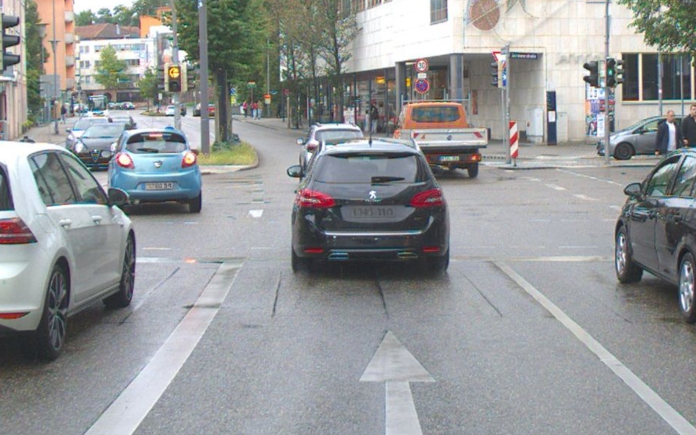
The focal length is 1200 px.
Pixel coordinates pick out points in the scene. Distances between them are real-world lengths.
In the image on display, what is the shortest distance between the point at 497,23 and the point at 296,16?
2763cm

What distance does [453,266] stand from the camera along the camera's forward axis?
13.1m

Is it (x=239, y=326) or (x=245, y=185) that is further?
(x=245, y=185)

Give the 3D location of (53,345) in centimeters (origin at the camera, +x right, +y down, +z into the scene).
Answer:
(-198, 82, 832)

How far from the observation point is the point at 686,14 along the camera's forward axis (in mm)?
35919

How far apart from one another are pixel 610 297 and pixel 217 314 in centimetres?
373

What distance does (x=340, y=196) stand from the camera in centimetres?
1249

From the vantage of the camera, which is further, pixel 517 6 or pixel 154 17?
pixel 517 6

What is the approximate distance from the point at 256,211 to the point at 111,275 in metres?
12.4

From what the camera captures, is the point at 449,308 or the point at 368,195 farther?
the point at 368,195

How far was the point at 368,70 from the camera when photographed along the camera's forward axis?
73.1 metres

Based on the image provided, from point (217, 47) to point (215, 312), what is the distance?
3328 centimetres

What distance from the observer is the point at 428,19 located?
5363 centimetres

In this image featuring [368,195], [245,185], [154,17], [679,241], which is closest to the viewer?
[679,241]

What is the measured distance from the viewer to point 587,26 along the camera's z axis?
167ft

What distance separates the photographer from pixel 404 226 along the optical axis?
1263cm

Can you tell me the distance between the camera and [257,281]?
41.7ft

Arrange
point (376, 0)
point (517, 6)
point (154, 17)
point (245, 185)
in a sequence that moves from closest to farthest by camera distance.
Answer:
point (245, 185), point (154, 17), point (517, 6), point (376, 0)

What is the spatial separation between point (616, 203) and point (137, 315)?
47.7 ft

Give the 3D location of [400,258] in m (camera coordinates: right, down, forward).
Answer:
(0.55, 0.41, 12.47)

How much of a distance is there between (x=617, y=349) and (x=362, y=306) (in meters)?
3.01

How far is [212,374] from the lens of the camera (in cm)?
800

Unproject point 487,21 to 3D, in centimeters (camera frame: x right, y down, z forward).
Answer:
(587, -785, 4993)
